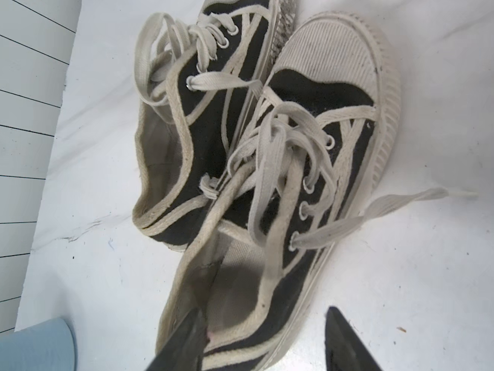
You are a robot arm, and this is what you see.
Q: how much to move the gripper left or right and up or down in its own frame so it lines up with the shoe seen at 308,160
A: 0.9 in to the right, 1.3 in up
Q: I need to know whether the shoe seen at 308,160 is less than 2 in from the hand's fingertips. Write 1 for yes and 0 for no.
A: 0
